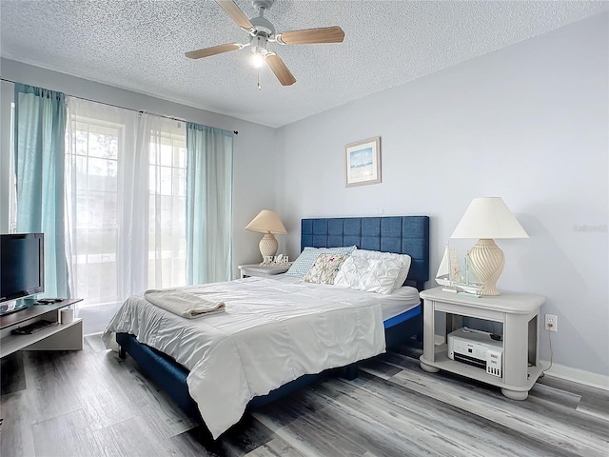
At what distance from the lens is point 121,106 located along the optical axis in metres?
3.66

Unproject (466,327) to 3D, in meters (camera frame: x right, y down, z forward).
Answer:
(1.46, 0.90, 2.89)

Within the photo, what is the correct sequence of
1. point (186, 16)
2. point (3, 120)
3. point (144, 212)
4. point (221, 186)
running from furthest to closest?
point (221, 186) → point (144, 212) → point (3, 120) → point (186, 16)

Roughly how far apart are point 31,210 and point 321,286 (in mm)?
2867

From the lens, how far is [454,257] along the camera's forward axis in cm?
285

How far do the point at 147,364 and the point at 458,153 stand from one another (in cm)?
322

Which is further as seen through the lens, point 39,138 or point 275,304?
point 39,138

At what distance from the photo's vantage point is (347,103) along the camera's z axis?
4109 millimetres

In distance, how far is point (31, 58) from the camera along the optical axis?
3031 millimetres

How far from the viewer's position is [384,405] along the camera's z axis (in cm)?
212

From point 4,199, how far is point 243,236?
2618 mm

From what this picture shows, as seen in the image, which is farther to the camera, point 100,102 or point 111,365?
point 100,102

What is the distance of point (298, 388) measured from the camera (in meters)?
2.15

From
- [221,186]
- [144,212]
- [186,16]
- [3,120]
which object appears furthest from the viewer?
[221,186]

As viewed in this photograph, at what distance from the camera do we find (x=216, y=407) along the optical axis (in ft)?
5.46

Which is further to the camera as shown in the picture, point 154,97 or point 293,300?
point 154,97

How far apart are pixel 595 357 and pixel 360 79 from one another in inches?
125

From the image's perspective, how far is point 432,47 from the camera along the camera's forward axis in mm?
2799

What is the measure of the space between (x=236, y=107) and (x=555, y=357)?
14.1ft

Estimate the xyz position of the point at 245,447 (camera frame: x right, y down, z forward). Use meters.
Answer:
(-0.31, 1.15, 1.69)

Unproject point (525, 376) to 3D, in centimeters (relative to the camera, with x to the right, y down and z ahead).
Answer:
(152, 101, 220)

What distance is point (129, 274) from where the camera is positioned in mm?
3654

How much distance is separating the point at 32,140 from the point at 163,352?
2519 mm
